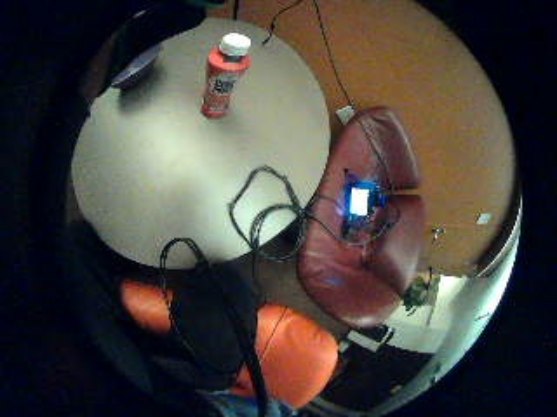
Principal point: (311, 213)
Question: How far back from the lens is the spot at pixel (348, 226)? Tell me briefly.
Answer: Close to 54.4cm.

